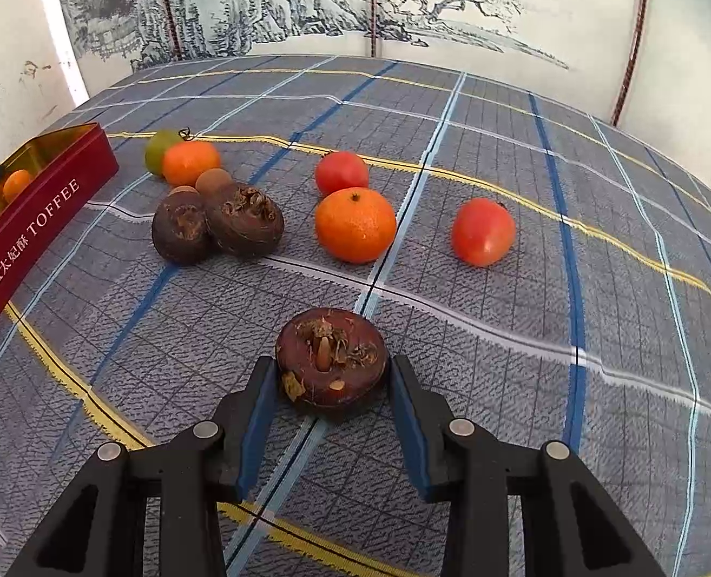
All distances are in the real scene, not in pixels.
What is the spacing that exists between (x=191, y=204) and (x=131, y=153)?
0.19 m

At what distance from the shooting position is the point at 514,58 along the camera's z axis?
0.44 m

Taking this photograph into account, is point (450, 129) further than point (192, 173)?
Yes

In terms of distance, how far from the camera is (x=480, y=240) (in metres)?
0.15

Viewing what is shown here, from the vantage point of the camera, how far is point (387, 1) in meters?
0.45

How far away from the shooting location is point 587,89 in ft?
1.36

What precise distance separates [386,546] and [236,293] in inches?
4.96

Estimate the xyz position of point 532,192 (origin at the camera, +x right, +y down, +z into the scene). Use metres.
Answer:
(0.129, -0.068, 0.211)

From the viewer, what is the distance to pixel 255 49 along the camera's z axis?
57.3cm

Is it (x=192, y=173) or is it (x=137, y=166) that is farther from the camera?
(x=137, y=166)

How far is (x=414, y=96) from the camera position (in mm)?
320

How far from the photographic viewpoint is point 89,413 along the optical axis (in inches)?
4.17

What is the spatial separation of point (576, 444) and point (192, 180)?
0.25 m

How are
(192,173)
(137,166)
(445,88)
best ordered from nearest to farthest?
(192,173), (137,166), (445,88)

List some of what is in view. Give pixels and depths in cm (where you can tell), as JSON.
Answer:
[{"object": "water chestnut", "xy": [332, 363]}, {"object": "plaid cloth", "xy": [497, 131], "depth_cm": 27.6}]

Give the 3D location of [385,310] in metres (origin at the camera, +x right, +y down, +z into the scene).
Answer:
(0.013, 0.010, 0.146)

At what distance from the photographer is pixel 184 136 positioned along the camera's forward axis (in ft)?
0.69

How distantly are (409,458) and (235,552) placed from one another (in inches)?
2.82
